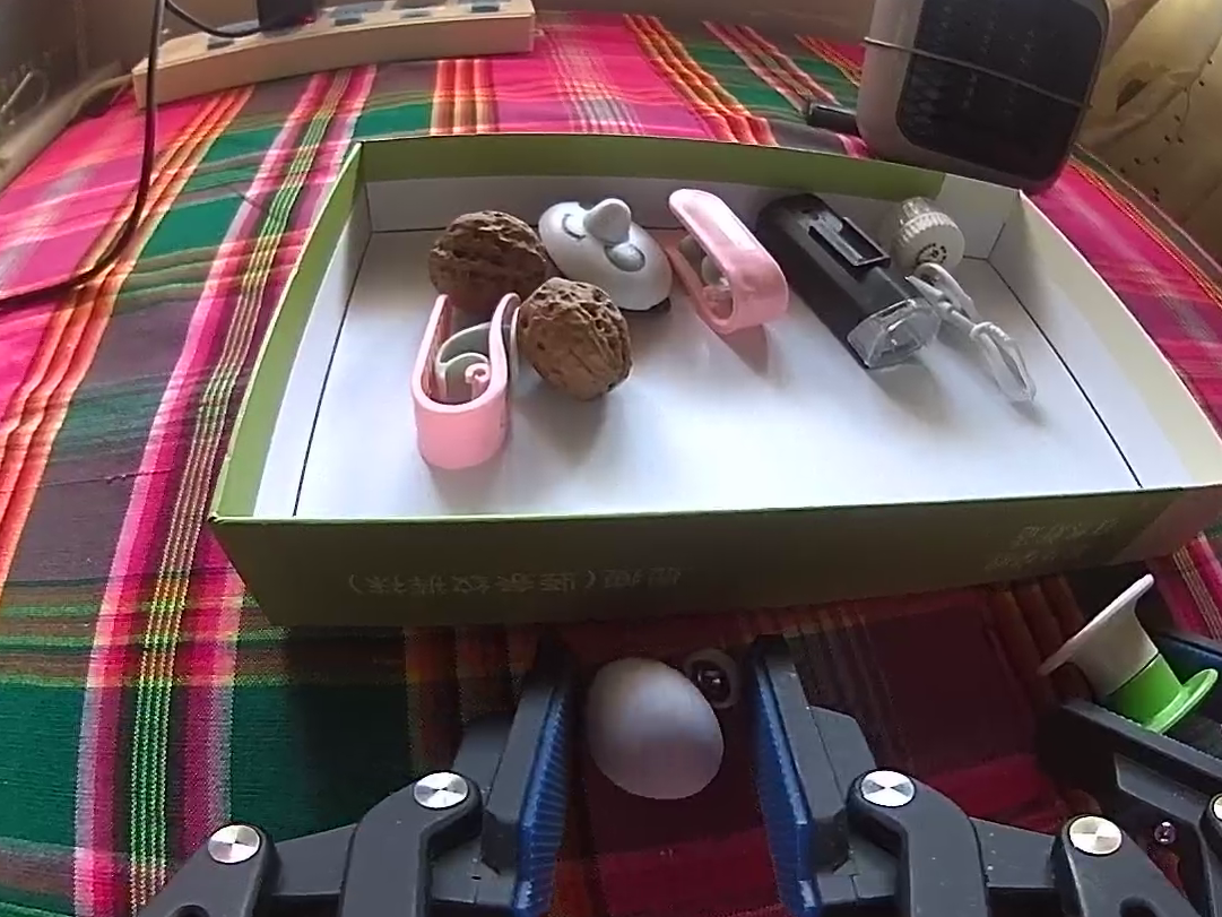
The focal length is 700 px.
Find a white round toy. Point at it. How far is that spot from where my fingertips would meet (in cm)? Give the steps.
Where the fingertips would meet: at (657, 661), depth ≈ 13.1 cm
White round toy: at (649, 724), depth ≈ 10.2 cm
Forward = object depth − fingertip depth = 10.2 − 13.1 = -2.9 cm
Right of the fingertips ≈ -0.1 cm
Down from the fingertips ≈ 0.3 cm
Straight-line distance = √(forward² + right² + down²) = √((-2.9)² + (-0.1)² + 0.3²) = 2.9 cm
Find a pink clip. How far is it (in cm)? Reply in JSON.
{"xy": [730, 279], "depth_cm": 18.1}
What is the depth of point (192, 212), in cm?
21.4
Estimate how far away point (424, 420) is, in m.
0.142
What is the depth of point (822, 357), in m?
0.196
